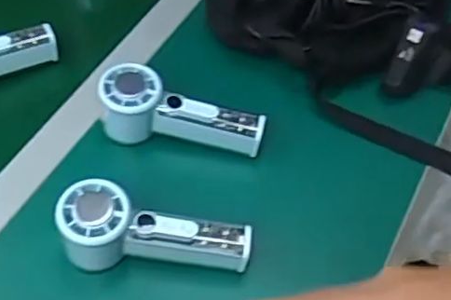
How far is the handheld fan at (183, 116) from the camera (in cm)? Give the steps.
Endpoints: (100, 100), (266, 118)
Actual span ≈ 15.8 cm
Span in pixels = sqrt((266 - 100)^2 + (118 - 100)^2) = 167 px
Focal length ≈ 610 px
Distance = focal length * actual span / span in pixels = 610 * 15.8 / 167 = 57.7 cm
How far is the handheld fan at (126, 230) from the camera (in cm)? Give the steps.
Endpoints: (54, 224), (251, 227)
Actual span ≈ 16.2 cm
Span in pixels = sqrt((251 - 54)^2 + (227 - 224)^2) = 197 px
Distance = focal length * actual span / span in pixels = 610 * 16.2 / 197 = 50.2 cm
